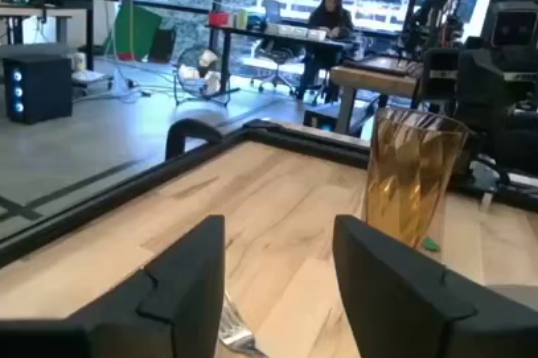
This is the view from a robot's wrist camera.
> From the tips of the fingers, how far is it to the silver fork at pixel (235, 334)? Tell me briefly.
About 9.9 inches straight-line.
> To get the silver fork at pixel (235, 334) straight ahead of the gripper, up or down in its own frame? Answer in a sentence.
Move down.
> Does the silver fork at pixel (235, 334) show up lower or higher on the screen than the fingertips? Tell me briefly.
The silver fork at pixel (235, 334) is lower in the camera image.
